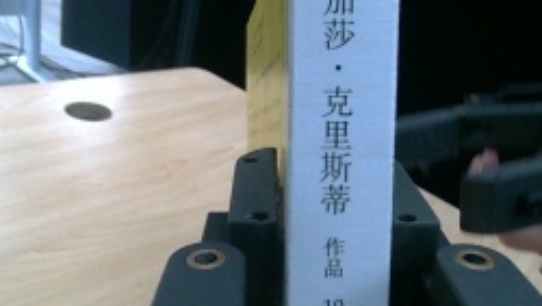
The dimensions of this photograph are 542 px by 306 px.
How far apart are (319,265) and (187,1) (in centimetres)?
169.4

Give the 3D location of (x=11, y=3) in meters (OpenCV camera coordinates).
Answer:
(-0.985, -0.566, 1.855)

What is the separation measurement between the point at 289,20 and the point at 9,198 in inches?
14.16

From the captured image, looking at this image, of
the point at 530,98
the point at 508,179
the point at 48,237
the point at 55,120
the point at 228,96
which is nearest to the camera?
the point at 508,179

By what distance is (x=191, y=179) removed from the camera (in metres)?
0.46

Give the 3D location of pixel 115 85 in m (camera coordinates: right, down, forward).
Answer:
(-0.196, -0.084, 0.609)

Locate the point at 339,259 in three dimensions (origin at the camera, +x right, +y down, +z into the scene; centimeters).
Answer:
(1.1, 1.7, 7.2)

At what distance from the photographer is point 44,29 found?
95.25 inches

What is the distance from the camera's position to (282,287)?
0.08m

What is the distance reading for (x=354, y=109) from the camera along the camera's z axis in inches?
2.81

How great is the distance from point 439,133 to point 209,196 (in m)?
0.25

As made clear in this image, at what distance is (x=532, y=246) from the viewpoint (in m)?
0.23

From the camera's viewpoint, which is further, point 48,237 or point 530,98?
point 48,237

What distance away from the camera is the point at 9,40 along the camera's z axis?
225.1 cm

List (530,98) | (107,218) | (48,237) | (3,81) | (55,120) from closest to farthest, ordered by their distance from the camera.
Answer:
(530,98) < (48,237) < (107,218) < (55,120) < (3,81)

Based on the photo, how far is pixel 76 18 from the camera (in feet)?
6.76

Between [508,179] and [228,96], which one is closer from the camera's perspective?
[508,179]

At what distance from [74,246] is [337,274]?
1.003ft

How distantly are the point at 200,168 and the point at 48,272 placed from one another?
0.651 ft

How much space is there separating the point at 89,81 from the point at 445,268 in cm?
59.7

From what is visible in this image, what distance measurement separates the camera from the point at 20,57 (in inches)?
82.49

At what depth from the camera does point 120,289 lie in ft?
1.01

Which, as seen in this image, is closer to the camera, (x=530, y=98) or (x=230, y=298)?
(x=230, y=298)
